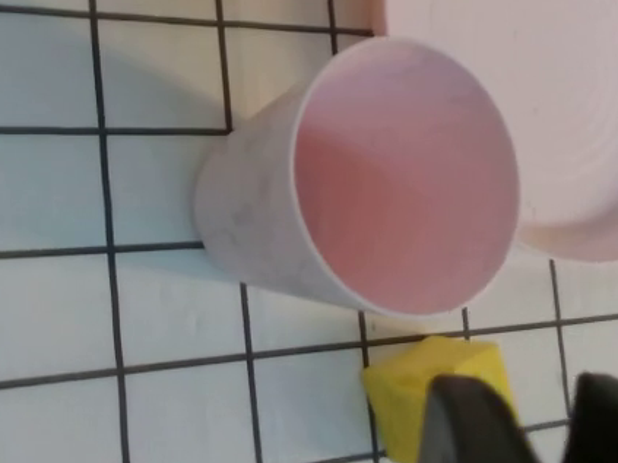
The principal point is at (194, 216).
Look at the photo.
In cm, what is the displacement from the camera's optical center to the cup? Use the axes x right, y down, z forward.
5.7, -0.8, 30.0

